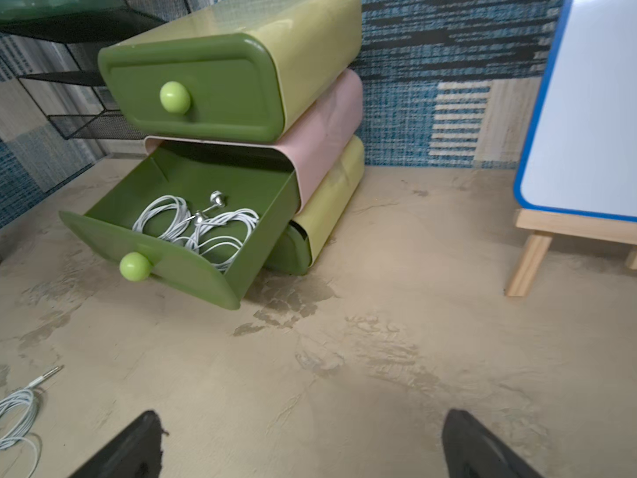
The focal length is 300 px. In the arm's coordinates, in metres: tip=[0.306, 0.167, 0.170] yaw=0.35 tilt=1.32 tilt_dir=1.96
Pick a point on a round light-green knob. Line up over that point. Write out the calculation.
Round light-green knob: at (176, 99)
Where the gripper would land: below the picture
Offset right in the picture ≈ -0.109 m
Offset up in the picture ≈ 0.239 m
Picture right, in the arm's axes = (cos(yaw), sin(yaw)) = (cos(0.35), sin(0.35)) = (0.939, 0.343)
Picture up, in the arm's axes = (-sin(yaw), cos(yaw)) = (-0.343, 0.939)
Move = offset right · picture right + offset up · picture up = -0.109 · (0.939, 0.343) + 0.239 · (-0.343, 0.939) = (-0.184, 0.187) m
Target = tip + move = (0.306, 0.167) + (-0.184, 0.187) = (0.122, 0.354) m
Distance to move = √((-0.184)² + 0.187²) = 0.262 m
Lined up to begin with (within 0.02 m)? 0.262 ≥ 0.02, so no
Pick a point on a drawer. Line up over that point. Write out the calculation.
Drawer: at (228, 72)
Where the gripper would land: below the picture
Offset right in the picture ≈ -0.055 m
Offset up in the picture ≈ 0.226 m
Picture right, in the arm's axes = (cos(yaw), sin(yaw)) = (cos(0.35), sin(0.35)) = (0.939, 0.343)
Picture up, in the arm's axes = (-sin(yaw), cos(yaw)) = (-0.343, 0.939)
Move = offset right · picture right + offset up · picture up = -0.055 · (0.939, 0.343) + 0.226 · (-0.343, 0.939) = (-0.129, 0.193) m
Target = tip + move = (0.306, 0.167) + (-0.129, 0.193) = (0.177, 0.360) m
Distance to move = √((-0.129)² + 0.193²) = 0.232 m
Lined up to begin with (within 0.02 m)? 0.232 ≥ 0.02, so no
